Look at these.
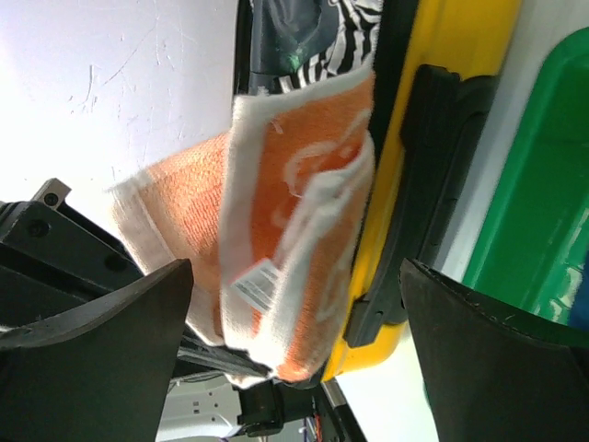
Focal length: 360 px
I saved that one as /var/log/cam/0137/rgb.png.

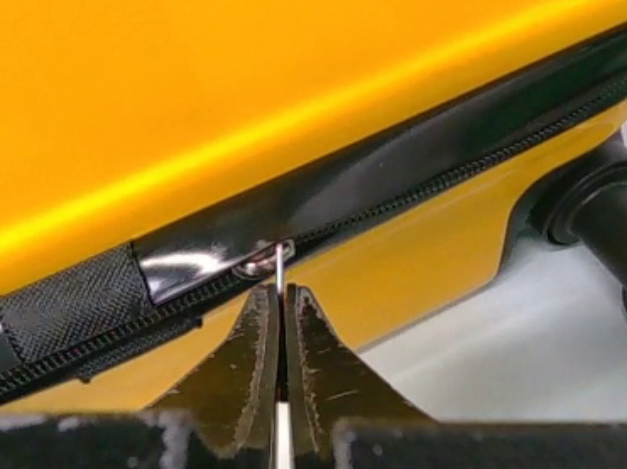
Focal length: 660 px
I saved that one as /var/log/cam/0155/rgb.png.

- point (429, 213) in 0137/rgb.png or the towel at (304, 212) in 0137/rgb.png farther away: point (429, 213) in 0137/rgb.png
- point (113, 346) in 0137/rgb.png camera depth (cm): 8.4
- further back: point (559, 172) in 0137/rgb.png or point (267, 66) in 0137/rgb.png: point (267, 66) in 0137/rgb.png
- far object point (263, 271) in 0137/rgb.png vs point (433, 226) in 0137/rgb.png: point (433, 226) in 0137/rgb.png
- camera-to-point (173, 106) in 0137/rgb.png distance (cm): 59.6
